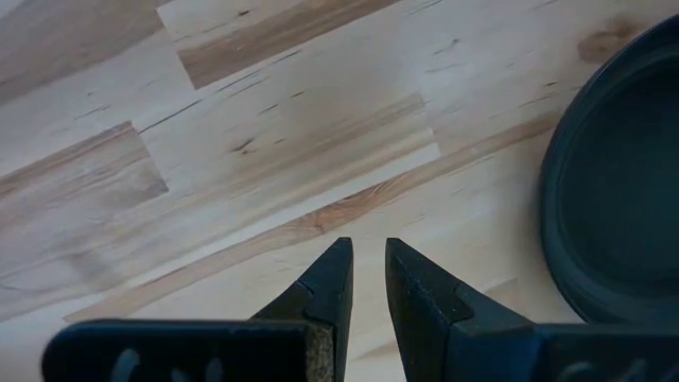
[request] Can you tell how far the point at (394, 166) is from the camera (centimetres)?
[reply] about 20.2 centimetres
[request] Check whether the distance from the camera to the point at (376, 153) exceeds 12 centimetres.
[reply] yep
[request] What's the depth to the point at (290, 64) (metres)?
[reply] about 0.186 metres
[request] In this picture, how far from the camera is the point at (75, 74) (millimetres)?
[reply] about 180 millimetres
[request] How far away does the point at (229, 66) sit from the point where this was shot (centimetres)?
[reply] about 18.4 centimetres
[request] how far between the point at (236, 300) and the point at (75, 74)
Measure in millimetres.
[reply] about 154 millimetres
